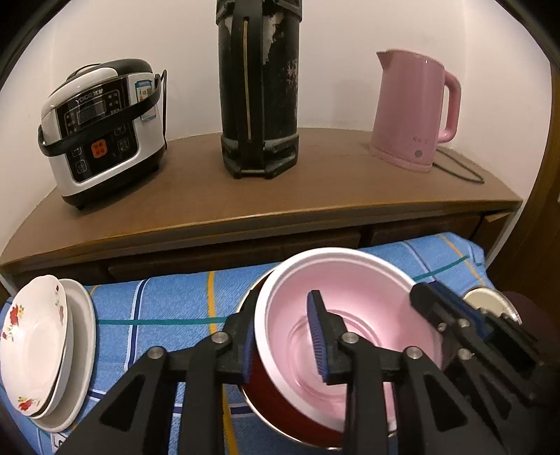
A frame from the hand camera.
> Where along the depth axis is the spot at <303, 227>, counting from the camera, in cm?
22.5 cm, roughly.
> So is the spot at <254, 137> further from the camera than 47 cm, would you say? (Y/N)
N.
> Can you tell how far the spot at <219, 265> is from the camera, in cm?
The camera is 23.1 cm from the spot at <219, 265>.
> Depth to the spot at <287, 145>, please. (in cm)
Somewhere near 26.3 cm.
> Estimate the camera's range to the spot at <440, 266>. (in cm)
About 21.6 cm.
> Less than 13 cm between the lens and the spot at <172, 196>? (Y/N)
N.
